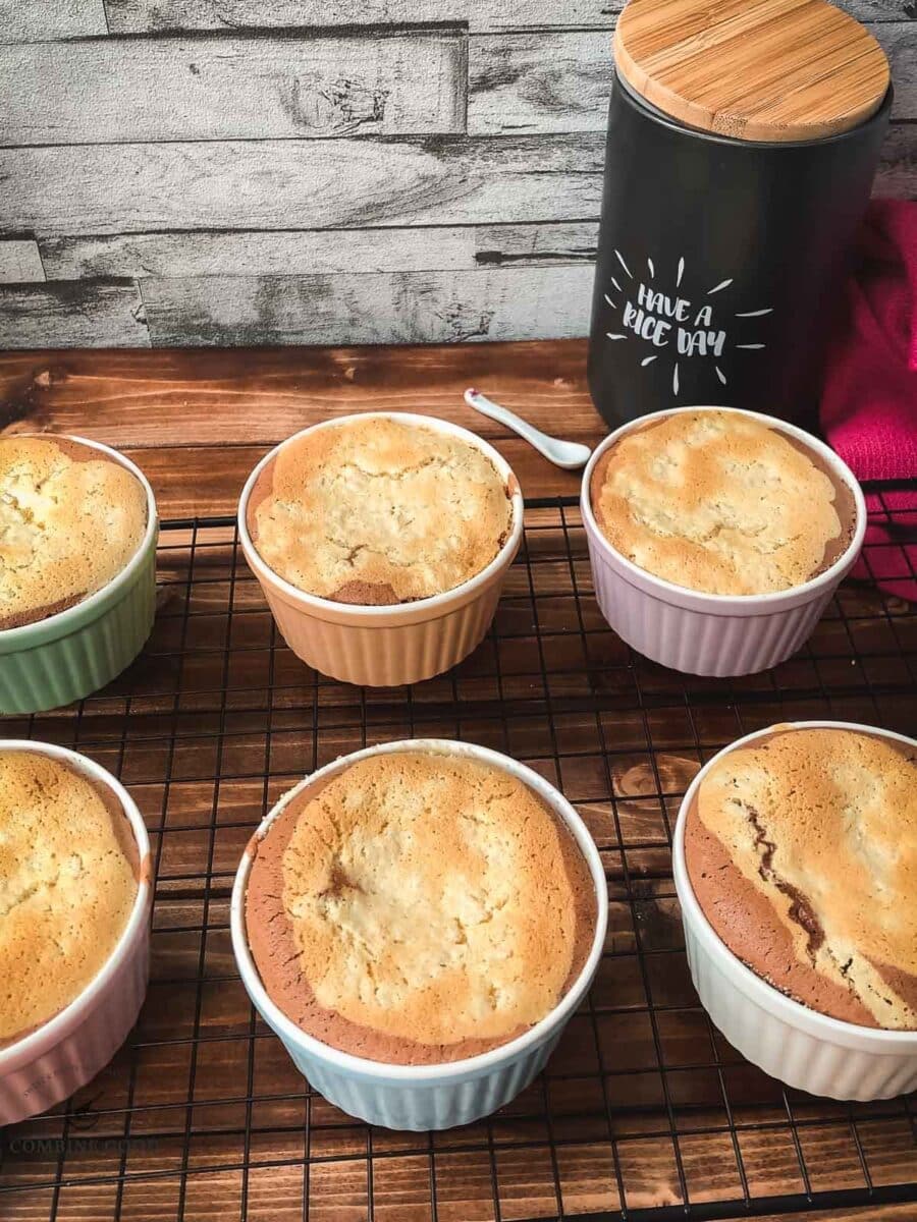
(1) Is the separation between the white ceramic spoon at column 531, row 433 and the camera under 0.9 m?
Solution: yes
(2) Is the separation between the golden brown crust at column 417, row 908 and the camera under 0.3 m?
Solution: no
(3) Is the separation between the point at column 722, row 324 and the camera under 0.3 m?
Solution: no
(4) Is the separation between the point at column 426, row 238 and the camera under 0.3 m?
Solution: no
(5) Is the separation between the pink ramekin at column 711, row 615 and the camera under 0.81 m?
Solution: yes
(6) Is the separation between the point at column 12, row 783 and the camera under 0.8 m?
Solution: yes
